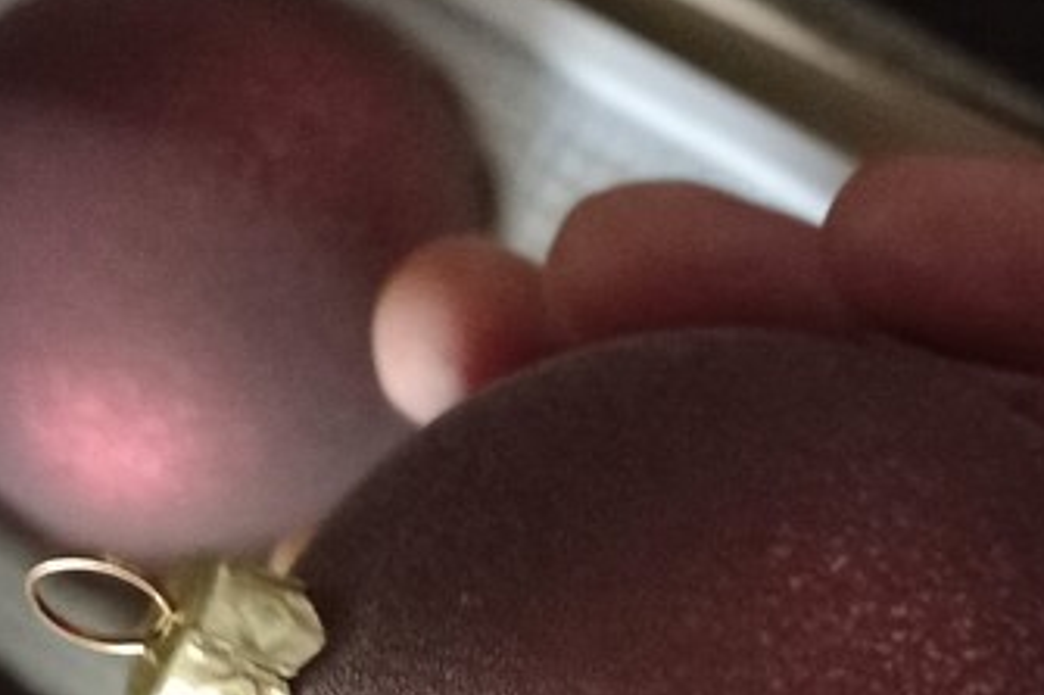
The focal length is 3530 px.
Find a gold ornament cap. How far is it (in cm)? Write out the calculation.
Position in the image: (197, 646)
Opposite edges: (29, 571), (288, 687)
Size in the image = sqrt((288 - 29)**2 + (687 - 571)**2) = 284 px
Actual size ~ 2.0 cm
Distance from the camera = focal length * actual size / size in the image = 3530 * 2.0 / 284 = 24.9 cm
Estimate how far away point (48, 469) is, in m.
0.34
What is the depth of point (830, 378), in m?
0.26
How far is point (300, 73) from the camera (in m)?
0.34
